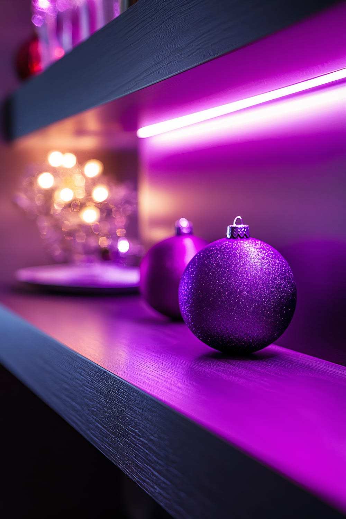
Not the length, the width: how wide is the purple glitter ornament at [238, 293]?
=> 80 millimetres.
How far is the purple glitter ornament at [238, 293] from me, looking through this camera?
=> 481 millimetres.
